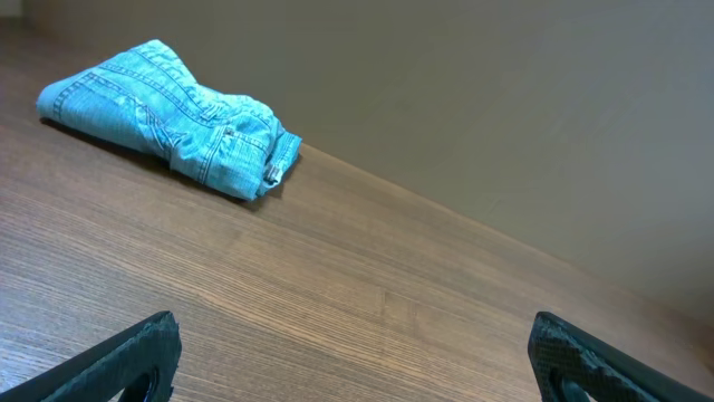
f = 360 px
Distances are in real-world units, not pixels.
**Question:** Based on this photo, what's the distance between the spot at x=160, y=286 and the spot at x=312, y=75? Reply in plain English.
**Answer:** Looks like 38.4 cm.

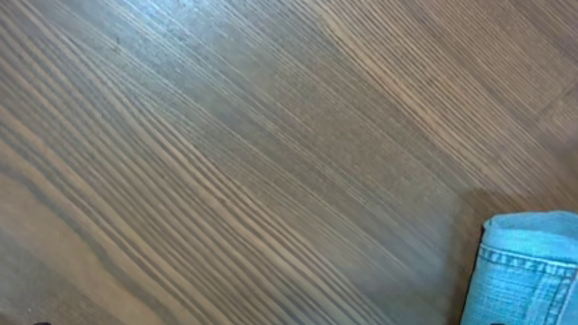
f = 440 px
**Question:** Based on this photo, what's the distance between the spot at x=394, y=130 and the spot at x=329, y=281? Reply in plain English.
**Answer:** Looks like 12.6 cm.

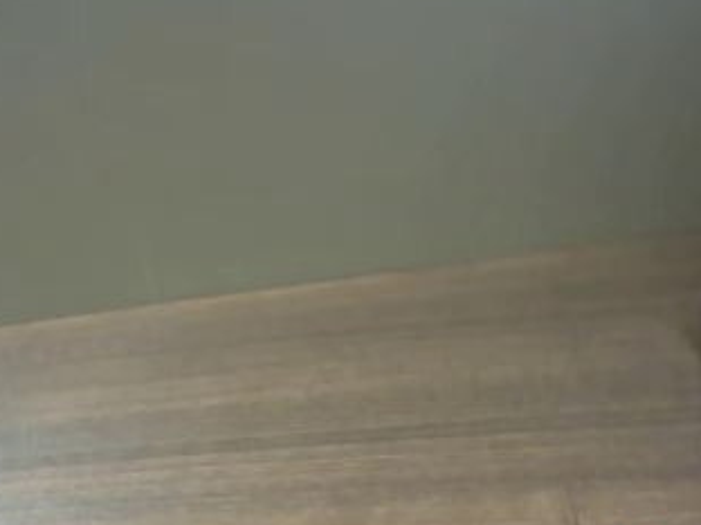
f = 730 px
**Question:** Based on this photo, what's the distance between the spot at x=237, y=144 and the spot at x=396, y=129? Reply in plain English.
**Answer:** Looks like 12.5 cm.

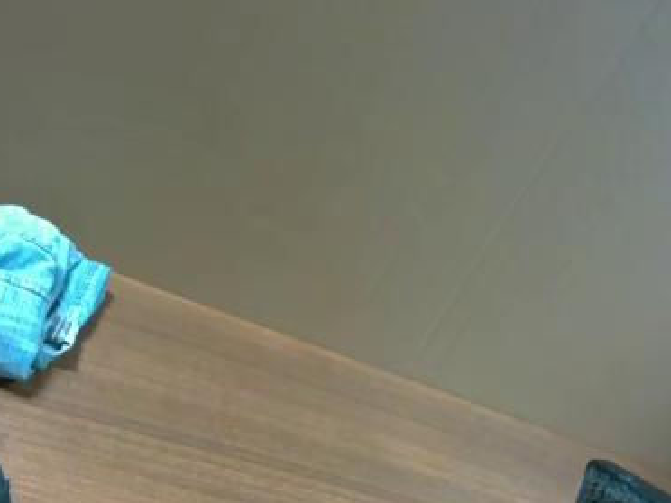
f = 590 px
**Question:** Based on this photo, what's the distance between the spot at x=621, y=132 and the spot at x=657, y=347? Reply in plain English.
**Answer:** Looks like 27.1 cm.

